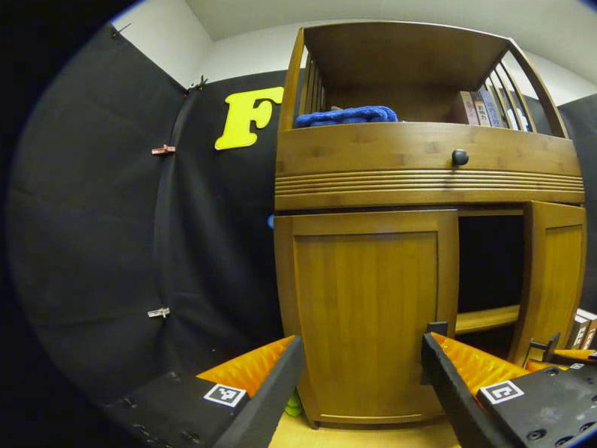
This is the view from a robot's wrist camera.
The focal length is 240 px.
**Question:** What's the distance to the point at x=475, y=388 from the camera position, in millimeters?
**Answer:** In this image, the depth of the point at x=475, y=388 is roughly 54 millimeters.

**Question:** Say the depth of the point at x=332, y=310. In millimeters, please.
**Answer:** The camera is separated from the point at x=332, y=310 by 342 millimeters.

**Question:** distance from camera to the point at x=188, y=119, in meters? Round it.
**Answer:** The camera is separated from the point at x=188, y=119 by 0.92 meters.

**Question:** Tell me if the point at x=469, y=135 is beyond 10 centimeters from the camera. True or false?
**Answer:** True.

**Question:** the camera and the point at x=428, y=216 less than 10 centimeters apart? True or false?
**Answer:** False.

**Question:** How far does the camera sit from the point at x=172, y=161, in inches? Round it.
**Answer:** The point at x=172, y=161 appears at a camera distance of 35 inches.

